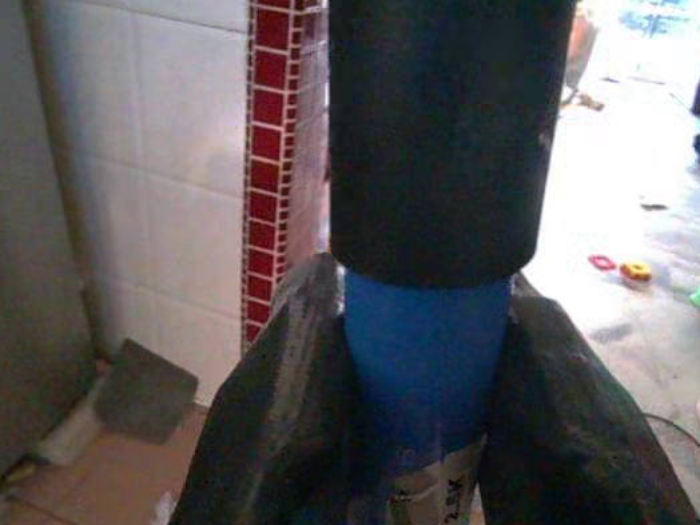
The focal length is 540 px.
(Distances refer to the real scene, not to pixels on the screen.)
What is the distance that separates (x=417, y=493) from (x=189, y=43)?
2.303 feet

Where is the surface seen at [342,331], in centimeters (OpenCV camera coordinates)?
(-0.1, 0.9, 7.1)

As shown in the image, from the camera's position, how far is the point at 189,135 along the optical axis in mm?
736

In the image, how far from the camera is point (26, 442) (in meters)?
0.830

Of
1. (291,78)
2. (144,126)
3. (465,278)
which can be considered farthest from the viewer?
(144,126)

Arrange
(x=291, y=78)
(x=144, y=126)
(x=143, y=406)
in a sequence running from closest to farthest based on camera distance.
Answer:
(x=291, y=78), (x=144, y=126), (x=143, y=406)

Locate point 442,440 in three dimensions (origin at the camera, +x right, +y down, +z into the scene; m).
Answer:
(0.012, 0.023, 0.071)

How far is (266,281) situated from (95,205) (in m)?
0.310

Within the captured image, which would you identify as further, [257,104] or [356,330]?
[257,104]

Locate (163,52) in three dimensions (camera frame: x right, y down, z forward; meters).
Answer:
(-0.240, -0.270, 0.690)

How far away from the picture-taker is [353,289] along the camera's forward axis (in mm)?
66

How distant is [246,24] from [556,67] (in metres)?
0.644

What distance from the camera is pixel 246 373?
6.3 cm

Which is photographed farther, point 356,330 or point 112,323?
point 112,323

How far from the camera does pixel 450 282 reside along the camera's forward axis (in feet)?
0.197

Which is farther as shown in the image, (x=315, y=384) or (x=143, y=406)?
(x=143, y=406)

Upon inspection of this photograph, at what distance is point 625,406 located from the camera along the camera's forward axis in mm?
62

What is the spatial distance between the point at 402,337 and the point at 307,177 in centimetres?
72.5

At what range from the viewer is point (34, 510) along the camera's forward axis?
2.746 feet

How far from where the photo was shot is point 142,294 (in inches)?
36.38

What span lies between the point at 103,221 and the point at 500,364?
0.904 meters

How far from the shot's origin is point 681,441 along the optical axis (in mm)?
1072

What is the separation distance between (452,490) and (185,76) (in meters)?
0.714
